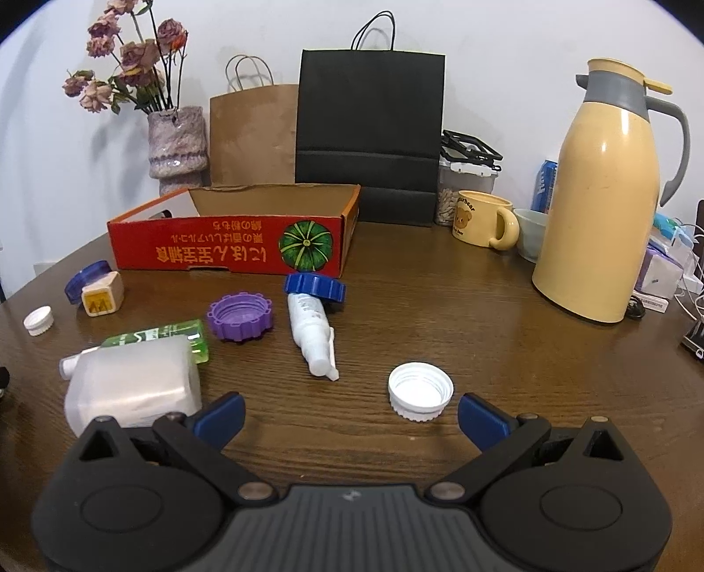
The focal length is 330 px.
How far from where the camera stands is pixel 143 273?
1.196 feet

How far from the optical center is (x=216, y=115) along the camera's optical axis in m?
0.551

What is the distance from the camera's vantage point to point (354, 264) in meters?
0.398

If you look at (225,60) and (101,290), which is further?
(225,60)

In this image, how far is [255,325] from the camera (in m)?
0.245

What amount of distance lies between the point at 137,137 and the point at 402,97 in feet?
2.168

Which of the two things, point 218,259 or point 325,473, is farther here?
point 218,259

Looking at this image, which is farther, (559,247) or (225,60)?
(225,60)

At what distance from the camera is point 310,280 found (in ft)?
0.886

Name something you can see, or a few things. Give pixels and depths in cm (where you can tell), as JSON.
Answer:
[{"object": "white ribbed lid", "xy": [420, 392], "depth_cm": 19.6}, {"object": "green spray bottle", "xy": [195, 338]}, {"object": "frosted container", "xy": [132, 387], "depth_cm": 15.1}, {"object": "red cardboard box", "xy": [229, 244], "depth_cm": 34.4}, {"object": "purple lid", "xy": [241, 316], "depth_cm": 26.1}, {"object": "white bottle", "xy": [313, 328], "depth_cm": 23.2}]

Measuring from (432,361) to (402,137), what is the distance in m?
0.422

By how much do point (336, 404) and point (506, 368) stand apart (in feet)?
0.454

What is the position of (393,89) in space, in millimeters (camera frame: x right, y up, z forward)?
(67, 386, 454)

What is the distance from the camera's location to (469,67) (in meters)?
0.490

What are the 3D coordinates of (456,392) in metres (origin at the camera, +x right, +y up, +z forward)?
(0.072, -0.052, 0.217)

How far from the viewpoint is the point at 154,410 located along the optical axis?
148 millimetres

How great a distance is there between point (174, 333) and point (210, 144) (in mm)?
569

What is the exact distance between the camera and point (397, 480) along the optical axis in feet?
0.518
